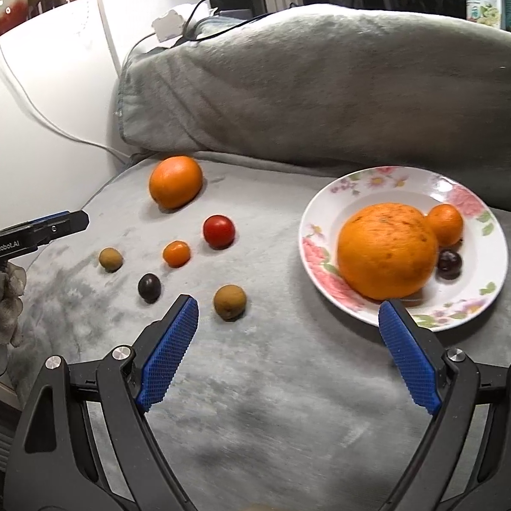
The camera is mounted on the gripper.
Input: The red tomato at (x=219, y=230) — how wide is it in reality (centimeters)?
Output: Just about 3.2 centimeters.
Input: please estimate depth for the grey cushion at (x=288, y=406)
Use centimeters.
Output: Close to 13.9 centimeters.
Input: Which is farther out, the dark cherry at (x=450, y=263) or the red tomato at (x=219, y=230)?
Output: the red tomato
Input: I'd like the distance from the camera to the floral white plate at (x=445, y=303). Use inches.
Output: About 6.1 inches.
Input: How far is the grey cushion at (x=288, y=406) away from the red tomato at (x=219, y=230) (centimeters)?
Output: Somewhere around 16.5 centimeters.
